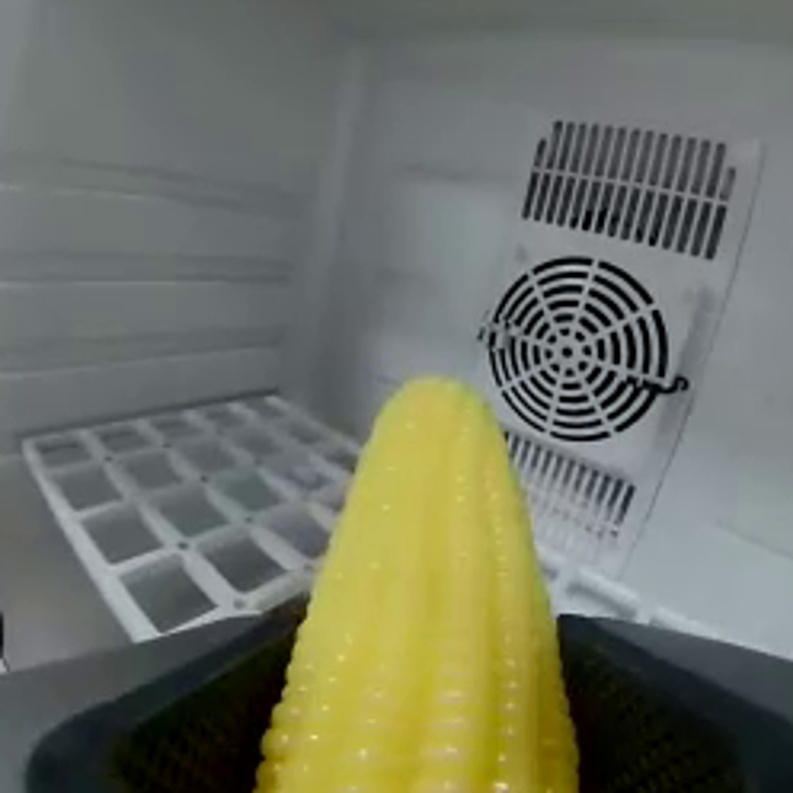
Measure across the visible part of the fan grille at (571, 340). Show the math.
Real span ≈ 9.0 cm
Edge pixels: (521, 274), (632, 422)
Apparent span = √((632 − 521)² + (422 − 274)²) = 185 px
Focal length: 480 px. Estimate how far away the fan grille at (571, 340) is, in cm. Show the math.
Distance = focal length × real span / apparent span = 480 × 9.0 / 185 = 23.4 cm
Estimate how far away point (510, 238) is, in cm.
24.0
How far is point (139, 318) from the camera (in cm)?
22.4
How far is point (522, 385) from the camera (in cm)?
24.2
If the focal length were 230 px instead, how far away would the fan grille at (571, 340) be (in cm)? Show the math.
Distance = focal length × real span / apparent span = 230 × 9.0 / 185 = 11.2 cm
